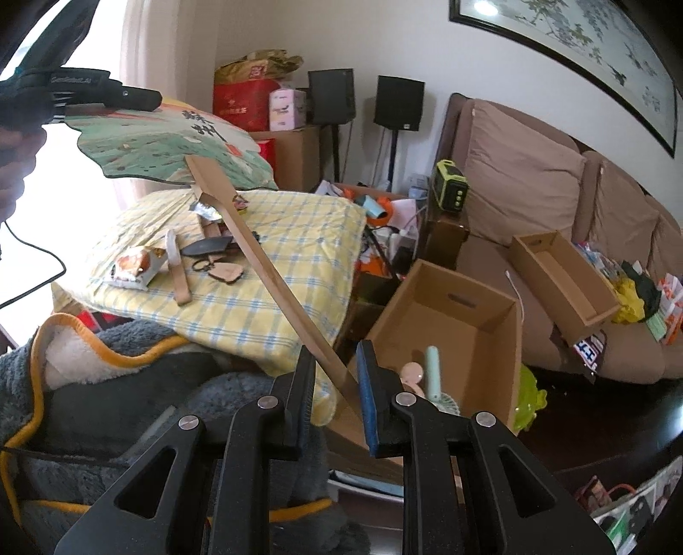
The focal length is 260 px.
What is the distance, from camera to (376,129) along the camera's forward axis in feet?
3.448

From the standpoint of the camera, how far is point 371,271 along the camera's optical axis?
0.696 m

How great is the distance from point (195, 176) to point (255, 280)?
20.2 centimetres

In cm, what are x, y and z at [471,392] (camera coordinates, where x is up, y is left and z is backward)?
(-19.9, -24.9, -40.4)

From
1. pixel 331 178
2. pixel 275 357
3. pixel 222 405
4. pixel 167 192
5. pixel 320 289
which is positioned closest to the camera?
pixel 222 405

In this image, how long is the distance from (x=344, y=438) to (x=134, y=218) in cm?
62.0

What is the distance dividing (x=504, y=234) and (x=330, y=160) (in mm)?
822

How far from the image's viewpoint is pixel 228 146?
0.178 m

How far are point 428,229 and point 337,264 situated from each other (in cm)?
29.0

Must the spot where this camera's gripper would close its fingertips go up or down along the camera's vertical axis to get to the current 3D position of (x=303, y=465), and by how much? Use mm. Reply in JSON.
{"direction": "down", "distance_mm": 138}

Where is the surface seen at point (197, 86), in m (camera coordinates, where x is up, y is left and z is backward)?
(0.700, 0.488, -0.640)

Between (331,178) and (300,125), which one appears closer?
(300,125)

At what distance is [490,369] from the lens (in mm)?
426

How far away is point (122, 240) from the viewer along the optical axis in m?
0.391

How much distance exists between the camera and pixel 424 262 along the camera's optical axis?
52.4cm

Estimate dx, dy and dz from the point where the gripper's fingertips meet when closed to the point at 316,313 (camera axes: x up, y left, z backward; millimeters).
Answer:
(3, 22, -159)

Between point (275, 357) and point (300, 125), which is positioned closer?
point (275, 357)

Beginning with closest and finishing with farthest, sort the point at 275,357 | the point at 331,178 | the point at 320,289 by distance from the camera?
1. the point at 275,357
2. the point at 320,289
3. the point at 331,178

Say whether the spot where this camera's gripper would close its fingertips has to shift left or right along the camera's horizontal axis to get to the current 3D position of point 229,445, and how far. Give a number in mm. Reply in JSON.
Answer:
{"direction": "left", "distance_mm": 29}

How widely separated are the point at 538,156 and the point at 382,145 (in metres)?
0.693

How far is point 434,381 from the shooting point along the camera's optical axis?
369 millimetres

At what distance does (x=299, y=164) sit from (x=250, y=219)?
0.524 m

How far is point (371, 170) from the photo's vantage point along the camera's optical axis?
118.2 cm

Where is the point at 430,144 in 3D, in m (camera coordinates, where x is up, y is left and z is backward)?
(0.644, -0.440, -1.038)

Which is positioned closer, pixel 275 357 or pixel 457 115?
pixel 275 357

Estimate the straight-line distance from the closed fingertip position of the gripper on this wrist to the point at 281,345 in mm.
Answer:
128

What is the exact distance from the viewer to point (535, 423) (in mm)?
655
